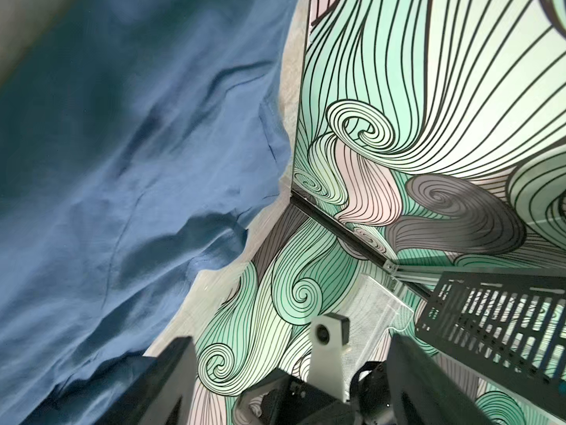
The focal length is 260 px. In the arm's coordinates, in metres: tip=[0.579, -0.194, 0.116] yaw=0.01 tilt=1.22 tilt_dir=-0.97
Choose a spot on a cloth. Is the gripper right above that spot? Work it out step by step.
Cloth: at (101, 186)
Where the gripper would land: (81, 188)
Gap right in the image ≈ 0.003 m
Gap up in the image ≈ -0.009 m
Image right, in the arm's axes = (cos(yaw), sin(yaw)) = (cos(0.01), sin(0.01)) = (1.000, 0.010)
Image up, in the arm's axes = (-sin(yaw), cos(yaw)) = (-0.010, 1.000)
Move = gap right × image right + gap up × image up = 0.003 × (1.000, 0.010) + (-0.009) × (-0.010, 1.000) = (0.003, -0.009) m
Target = tip + move = (0.579, -0.194) + (0.003, -0.009) = (0.582, -0.203) m
Distance to move = √(0.003² + (-0.009)²) = 0.009 m
Lined up (within 0.02 m)? 0.009 < 0.02, so yes
